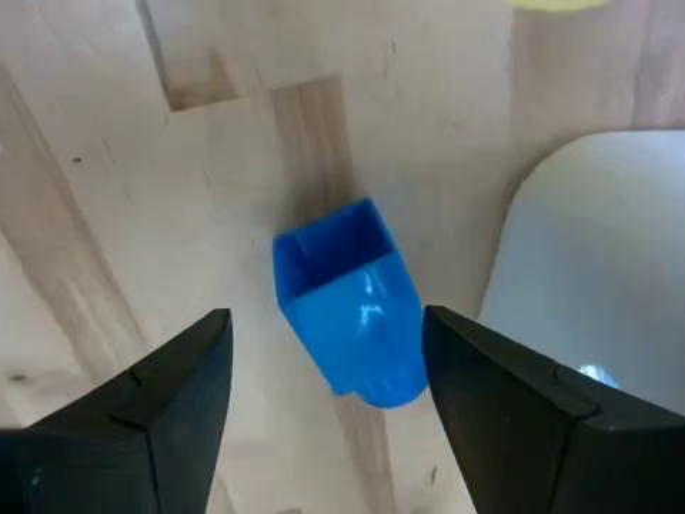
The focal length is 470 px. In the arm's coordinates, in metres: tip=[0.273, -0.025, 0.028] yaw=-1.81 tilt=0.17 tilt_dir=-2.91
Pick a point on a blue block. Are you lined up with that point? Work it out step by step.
Blue block: at (347, 299)
Where the gripper would land: (333, 313)
Offset right in the picture ≈ 0.004 m
Offset up in the picture ≈ 0.004 m
Picture right, in the arm's axes = (cos(yaw), sin(yaw)) = (cos(-1.81), sin(-1.81)) = (-0.237, -0.972)
Picture up, in the arm's axes = (-sin(yaw), cos(yaw)) = (0.972, -0.237)
Move = offset right · picture right + offset up · picture up = 0.004 · (-0.237, -0.972) + 0.004 · (0.972, -0.237) = (0.003, -0.005) m
New position = tip + move = (0.273, -0.025) + (0.003, -0.005) = (0.276, -0.030) m
Length of the move = √(0.003² + (-0.005)²) = 0.006 m
Lined up (within 0.02 m)? 0.006 < 0.02, so yes
